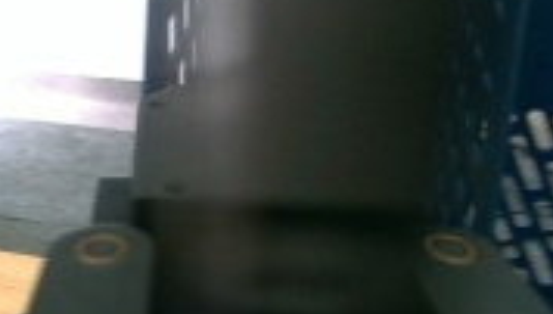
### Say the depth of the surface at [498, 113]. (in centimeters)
16.3 centimeters or so.

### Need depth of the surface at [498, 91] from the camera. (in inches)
Estimated at 6.4 inches.

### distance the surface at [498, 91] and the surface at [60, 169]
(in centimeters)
About 148.0 centimeters, straight-line.

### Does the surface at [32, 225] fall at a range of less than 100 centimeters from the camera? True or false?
False.

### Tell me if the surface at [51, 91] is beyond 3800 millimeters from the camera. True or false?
False.

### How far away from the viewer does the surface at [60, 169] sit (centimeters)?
Its depth is about 153.4 centimeters.

